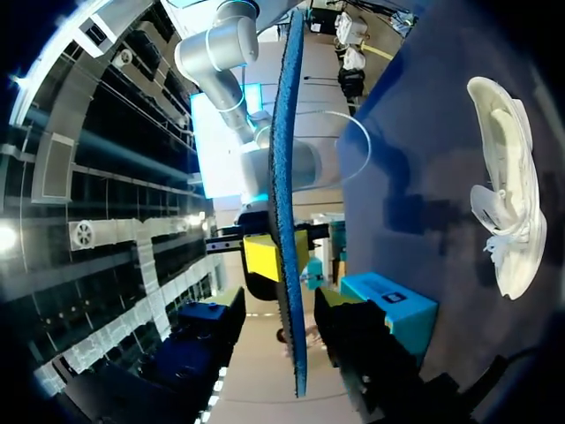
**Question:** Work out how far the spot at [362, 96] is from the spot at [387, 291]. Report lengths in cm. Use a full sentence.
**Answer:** The straight-line distance between the spot at [362, 96] and the spot at [387, 291] is 229.6 cm.

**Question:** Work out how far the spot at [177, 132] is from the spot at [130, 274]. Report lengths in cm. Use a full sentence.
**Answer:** The straight-line distance between the spot at [177, 132] and the spot at [130, 274] is 456.2 cm.

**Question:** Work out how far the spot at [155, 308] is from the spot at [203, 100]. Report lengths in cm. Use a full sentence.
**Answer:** The straight-line distance between the spot at [155, 308] and the spot at [203, 100] is 491.3 cm.

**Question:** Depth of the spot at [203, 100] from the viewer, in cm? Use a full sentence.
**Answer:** The camera is separated from the spot at [203, 100] by 130.4 cm.

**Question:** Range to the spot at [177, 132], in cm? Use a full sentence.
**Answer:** The depth of the spot at [177, 132] is 509.3 cm.

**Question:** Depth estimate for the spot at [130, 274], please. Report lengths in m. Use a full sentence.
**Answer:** Along the camera's viewing axis, the spot at [130, 274] is 3.105 m out.

